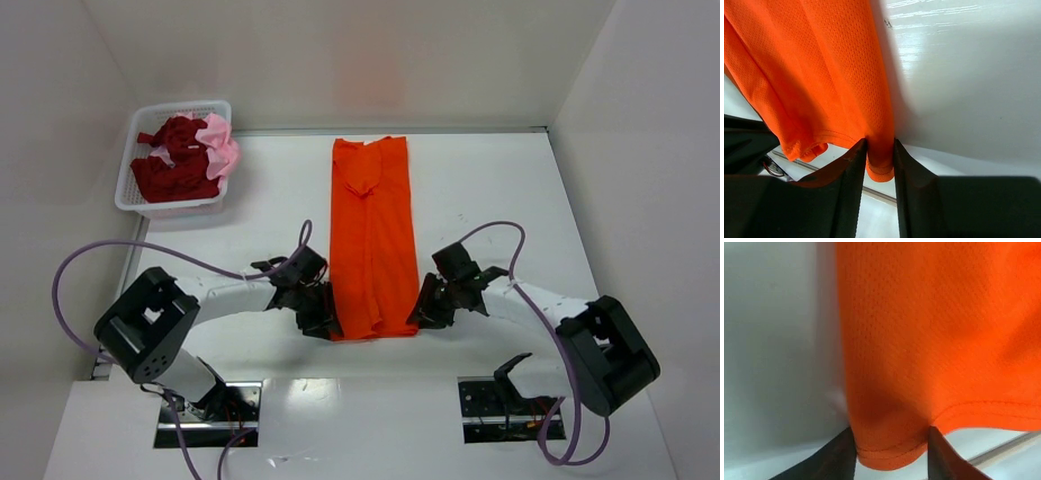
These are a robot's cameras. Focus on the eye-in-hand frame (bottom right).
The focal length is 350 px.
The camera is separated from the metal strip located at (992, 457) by 10 in.
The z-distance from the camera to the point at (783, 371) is 4 in.
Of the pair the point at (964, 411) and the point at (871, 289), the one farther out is the point at (964, 411).
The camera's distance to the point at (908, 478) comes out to 8 in.
